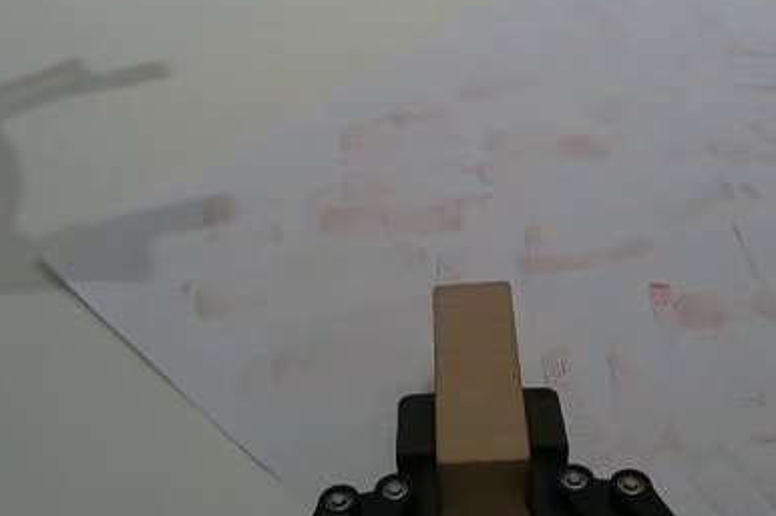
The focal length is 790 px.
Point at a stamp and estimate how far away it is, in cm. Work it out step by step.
Location: (475, 346)
Endpoints: (435, 409), (524, 406)
Apparent size = √((524 - 435)² + (409 - 406)²) = 89 px
Real size ≈ 1.8 cm
Distance from the camera = focal length × real size / apparent size = 790 × 1.8 / 89 = 16.0 cm
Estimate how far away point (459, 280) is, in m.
0.229
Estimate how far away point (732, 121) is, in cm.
28.9
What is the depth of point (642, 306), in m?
0.226
